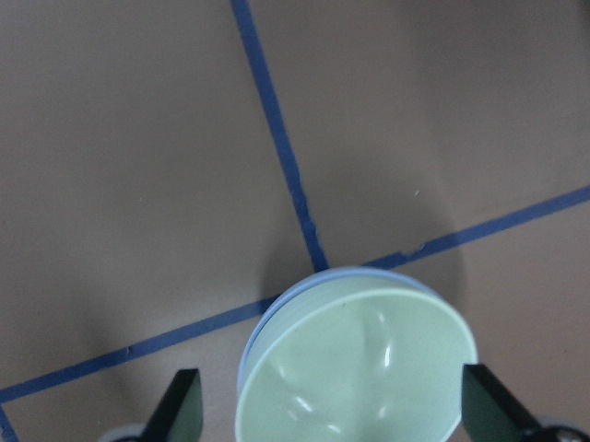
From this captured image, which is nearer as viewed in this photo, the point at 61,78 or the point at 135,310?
the point at 61,78

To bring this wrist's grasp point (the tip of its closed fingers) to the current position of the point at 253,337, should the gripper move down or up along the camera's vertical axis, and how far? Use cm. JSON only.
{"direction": "down", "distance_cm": 2.1}

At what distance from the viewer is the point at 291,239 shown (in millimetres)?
290

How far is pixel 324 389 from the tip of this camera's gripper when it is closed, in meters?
0.143

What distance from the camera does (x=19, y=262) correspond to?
0.283 meters

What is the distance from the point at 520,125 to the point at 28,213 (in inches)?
12.90

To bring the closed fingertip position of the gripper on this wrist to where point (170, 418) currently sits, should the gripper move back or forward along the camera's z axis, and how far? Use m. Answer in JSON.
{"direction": "back", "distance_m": 0.047}

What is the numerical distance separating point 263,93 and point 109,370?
21.8cm

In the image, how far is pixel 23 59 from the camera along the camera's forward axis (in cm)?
26.1

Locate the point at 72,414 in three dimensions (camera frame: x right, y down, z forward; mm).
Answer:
(-161, 139, 305)

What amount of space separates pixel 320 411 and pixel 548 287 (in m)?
0.184

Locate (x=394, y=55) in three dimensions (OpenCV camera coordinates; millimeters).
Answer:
(61, -105, 271)

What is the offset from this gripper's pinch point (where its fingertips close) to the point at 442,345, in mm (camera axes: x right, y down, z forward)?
(77, 19, 102)

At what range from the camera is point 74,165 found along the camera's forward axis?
27.4 centimetres

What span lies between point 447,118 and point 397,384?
17.8 centimetres

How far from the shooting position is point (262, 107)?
273 mm

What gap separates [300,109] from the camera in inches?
10.82

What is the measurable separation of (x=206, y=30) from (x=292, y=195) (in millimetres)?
115

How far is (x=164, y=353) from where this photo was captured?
0.984 ft

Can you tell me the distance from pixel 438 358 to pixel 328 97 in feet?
0.582

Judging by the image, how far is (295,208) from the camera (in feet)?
0.938

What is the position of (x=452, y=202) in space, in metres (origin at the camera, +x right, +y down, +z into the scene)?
(0.105, -0.013, 0.290)

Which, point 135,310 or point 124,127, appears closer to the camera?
point 124,127

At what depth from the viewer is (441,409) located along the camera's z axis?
259mm
